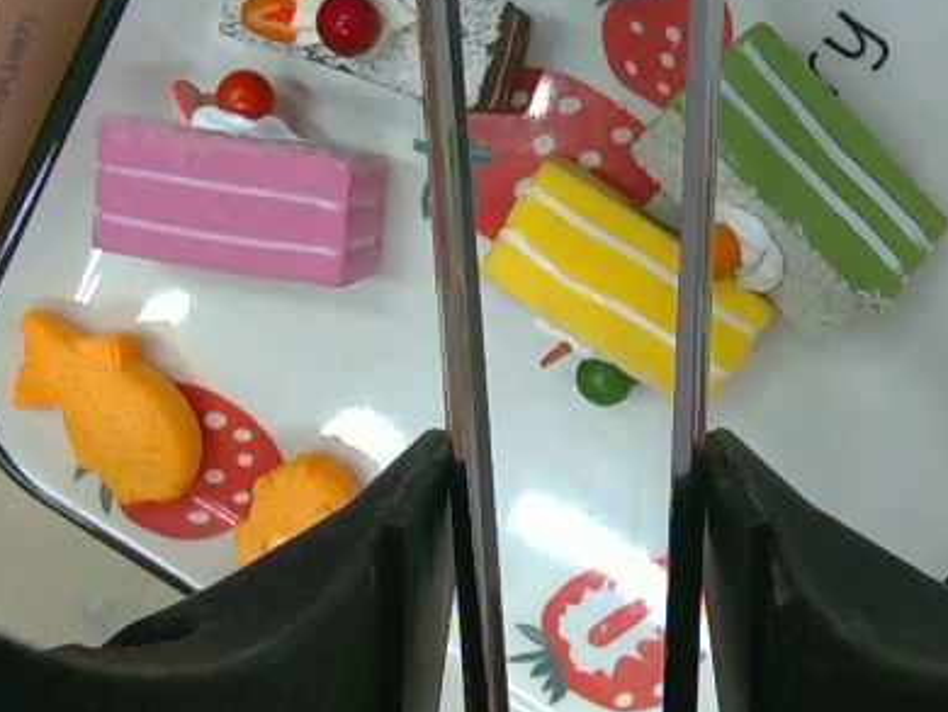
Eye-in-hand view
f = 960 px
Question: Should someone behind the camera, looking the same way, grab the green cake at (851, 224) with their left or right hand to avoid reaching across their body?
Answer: right

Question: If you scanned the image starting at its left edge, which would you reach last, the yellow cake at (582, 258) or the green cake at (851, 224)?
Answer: the green cake

